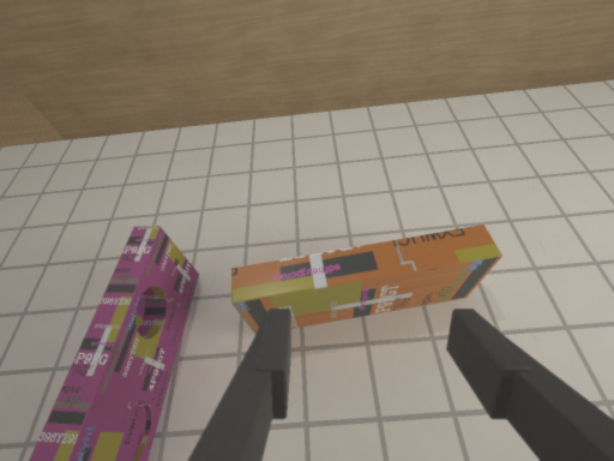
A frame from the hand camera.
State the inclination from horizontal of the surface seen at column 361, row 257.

0 deg

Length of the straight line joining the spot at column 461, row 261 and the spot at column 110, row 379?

232 mm

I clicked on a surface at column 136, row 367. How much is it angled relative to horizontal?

90 deg

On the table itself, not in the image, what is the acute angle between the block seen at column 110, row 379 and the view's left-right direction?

87 deg

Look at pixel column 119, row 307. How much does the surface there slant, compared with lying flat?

0 deg

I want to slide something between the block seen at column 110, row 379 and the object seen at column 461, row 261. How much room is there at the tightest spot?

60 mm

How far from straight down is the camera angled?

35 deg

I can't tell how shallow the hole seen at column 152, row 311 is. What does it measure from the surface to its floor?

18 mm

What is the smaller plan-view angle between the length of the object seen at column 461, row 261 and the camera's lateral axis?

9 deg

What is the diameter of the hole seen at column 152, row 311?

38 mm

